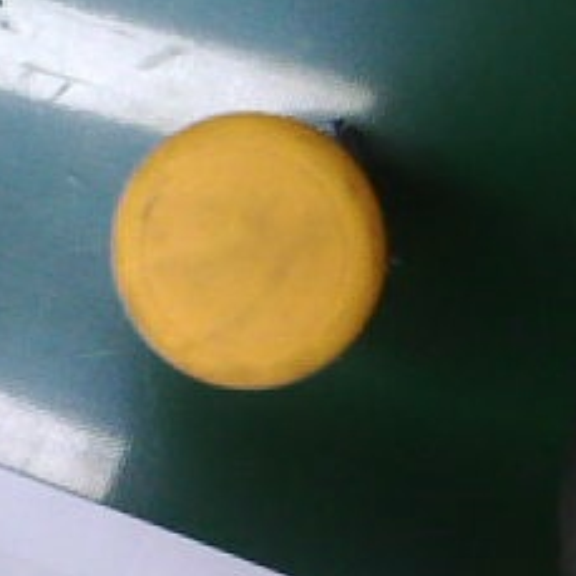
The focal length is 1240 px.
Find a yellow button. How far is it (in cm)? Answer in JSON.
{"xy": [250, 235], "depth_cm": 17.3}
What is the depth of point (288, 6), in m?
0.241
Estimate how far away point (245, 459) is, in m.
0.242
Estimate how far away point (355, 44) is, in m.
0.239
